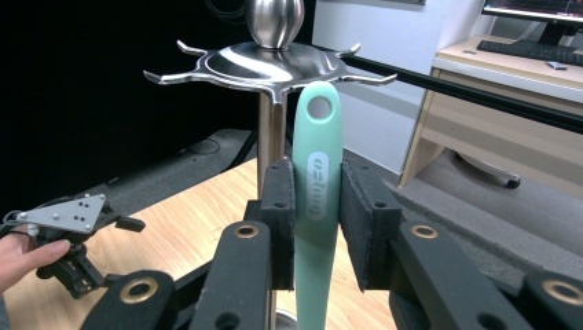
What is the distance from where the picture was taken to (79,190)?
1473mm

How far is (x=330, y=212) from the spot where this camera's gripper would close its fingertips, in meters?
0.013

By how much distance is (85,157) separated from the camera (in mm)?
1430

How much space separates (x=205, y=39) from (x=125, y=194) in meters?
0.927

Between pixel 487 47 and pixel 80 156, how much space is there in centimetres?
193.7

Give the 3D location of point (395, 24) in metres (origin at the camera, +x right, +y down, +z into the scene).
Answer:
(0.474, -0.639, 1.351)

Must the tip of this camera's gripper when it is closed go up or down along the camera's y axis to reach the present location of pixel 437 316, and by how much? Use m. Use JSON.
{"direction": "down", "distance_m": 0.020}

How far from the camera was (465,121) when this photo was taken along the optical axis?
1330 millimetres

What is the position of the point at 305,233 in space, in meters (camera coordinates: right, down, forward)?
(0.006, 0.026, 0.116)

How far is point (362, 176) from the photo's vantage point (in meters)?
0.092

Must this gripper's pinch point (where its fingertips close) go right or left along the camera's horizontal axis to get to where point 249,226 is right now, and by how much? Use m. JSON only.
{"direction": "left", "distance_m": 0.019}

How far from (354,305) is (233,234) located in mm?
458

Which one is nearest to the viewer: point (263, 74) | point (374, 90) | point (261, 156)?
point (263, 74)

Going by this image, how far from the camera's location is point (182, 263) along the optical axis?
51.4 centimetres

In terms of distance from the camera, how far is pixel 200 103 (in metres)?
1.777

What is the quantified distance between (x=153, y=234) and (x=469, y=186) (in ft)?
5.683

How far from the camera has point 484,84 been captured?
1.196 m

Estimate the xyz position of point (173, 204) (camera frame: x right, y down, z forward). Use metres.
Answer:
(-0.249, 0.084, 0.636)

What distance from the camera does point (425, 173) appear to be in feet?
5.915

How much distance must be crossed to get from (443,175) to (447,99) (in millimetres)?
606

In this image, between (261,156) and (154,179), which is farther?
(154,179)

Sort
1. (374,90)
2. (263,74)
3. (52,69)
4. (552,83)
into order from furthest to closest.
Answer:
(374,90), (52,69), (552,83), (263,74)

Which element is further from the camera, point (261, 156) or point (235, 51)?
point (261, 156)

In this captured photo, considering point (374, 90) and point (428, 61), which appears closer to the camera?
point (428, 61)

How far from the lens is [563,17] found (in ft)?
4.153

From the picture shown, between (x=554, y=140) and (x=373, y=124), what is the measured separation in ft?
2.526

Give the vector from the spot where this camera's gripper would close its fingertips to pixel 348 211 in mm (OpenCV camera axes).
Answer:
(9, 8, -19)
